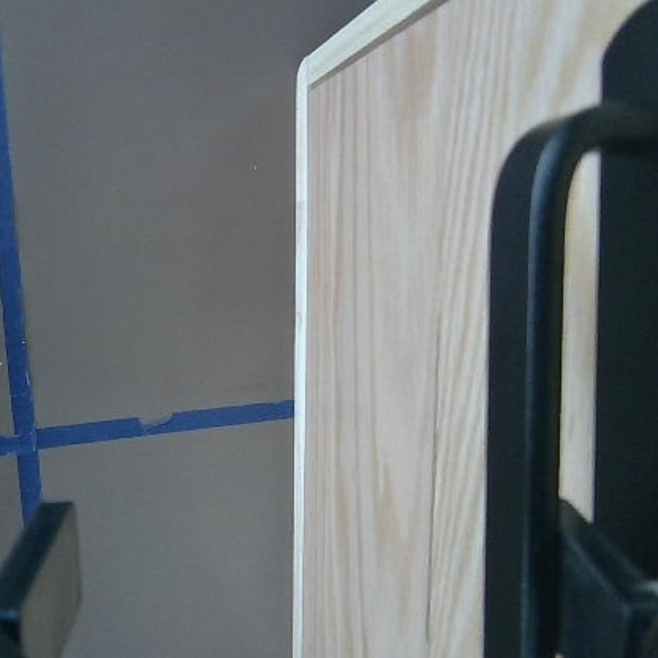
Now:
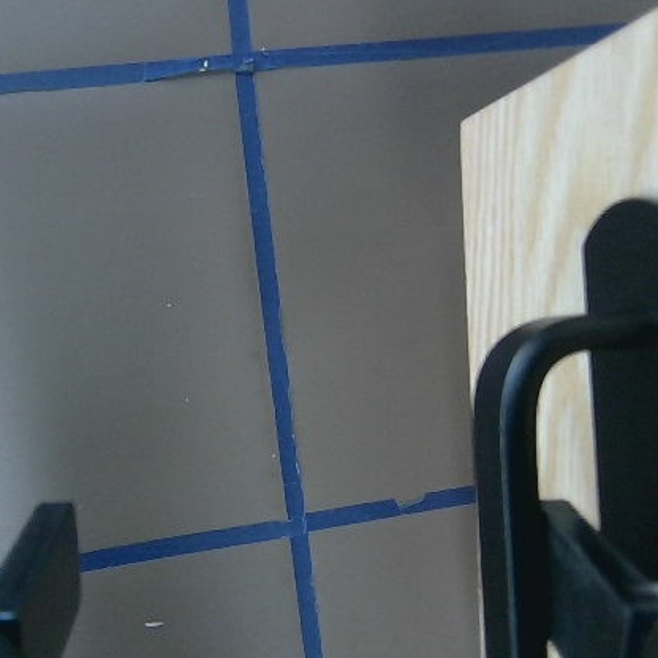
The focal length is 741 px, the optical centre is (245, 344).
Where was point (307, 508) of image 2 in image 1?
[38, 423]
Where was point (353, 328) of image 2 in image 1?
[98, 227]
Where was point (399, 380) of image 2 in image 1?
[148, 288]
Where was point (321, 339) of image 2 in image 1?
[60, 236]
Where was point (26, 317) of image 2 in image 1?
out of view
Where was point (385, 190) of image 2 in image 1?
[140, 75]
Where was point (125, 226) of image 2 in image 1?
out of view
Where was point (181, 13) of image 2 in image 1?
out of view
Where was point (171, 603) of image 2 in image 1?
out of view
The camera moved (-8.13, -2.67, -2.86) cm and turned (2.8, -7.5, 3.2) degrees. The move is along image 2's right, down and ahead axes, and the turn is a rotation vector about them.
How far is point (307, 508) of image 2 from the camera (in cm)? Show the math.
In image 1: (38, 423)
Lens distortion: small
With the camera's turn undone = (38, 423) rotated by (-2.8, 7.5, -3.2) degrees = (144, 466)
Parallax in x = 144 − 307 = -163 px
Pixels from centre = 144 − 245 = -101 px
Depth = (focal length × move right − pixels from centre × move ahead) ÷ parallax = (741 × (-8.13) − (-101) × (-2.86)) ÷ (-163) = (-6024.33 − 288.86) ÷ (-163) = -6313.19 ÷ (-163) = 38.7 cm
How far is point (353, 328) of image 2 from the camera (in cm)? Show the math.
In image 1: (98, 227)
Lens distortion: small
With the camera's turn undone = (98, 227) rotated by (-2.8, 7.5, -3.2) degrees = (192, 271)
Parallax in x = 192 − 353 = -161 px
Pixels from centre = 192 − 245 = -53 px
Depth = (focal length × move right − pixels from centre × move ahead) ÷ parallax = (741 × (-8.13) − (-53) × (-2.86)) ÷ (-161) = (-6024.33 − 151.58) ÷ (-161) = -6175.91 ÷ (-161) = 38.4 cm
